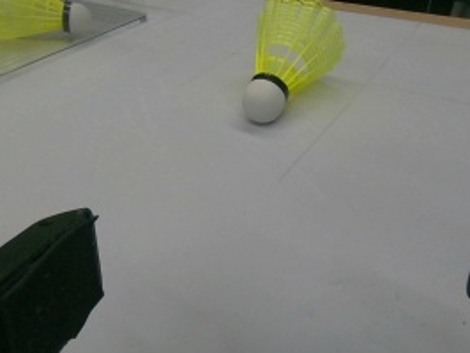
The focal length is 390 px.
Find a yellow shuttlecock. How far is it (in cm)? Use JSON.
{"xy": [301, 34], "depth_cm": 24.2}
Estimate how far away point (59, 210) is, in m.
0.19
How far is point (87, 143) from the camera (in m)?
0.24
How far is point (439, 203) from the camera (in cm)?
19.0
